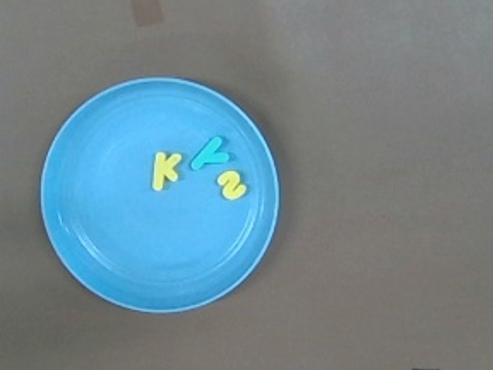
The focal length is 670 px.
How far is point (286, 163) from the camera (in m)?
0.577
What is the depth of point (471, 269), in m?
0.590
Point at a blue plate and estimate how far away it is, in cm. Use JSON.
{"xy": [160, 245], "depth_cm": 57.4}
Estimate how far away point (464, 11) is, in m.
0.572
